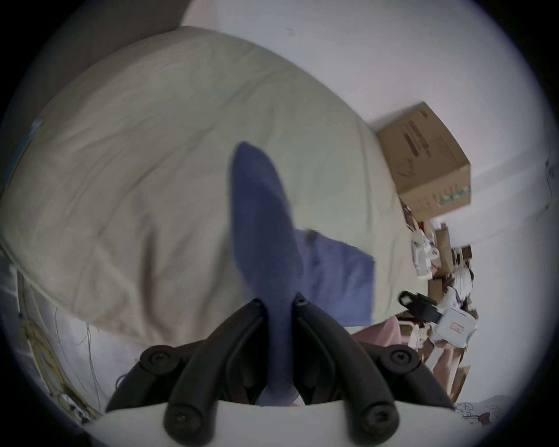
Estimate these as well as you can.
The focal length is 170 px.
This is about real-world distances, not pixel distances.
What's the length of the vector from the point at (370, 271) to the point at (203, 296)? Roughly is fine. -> 40 cm
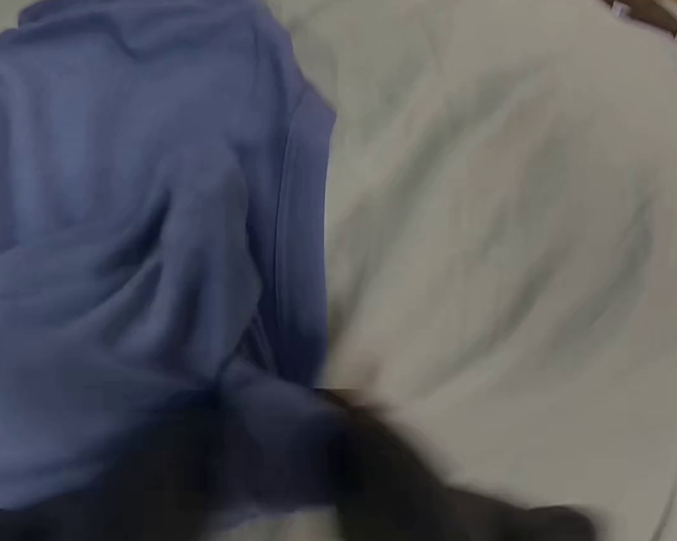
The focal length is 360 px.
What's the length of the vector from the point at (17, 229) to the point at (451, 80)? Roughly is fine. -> 24 cm
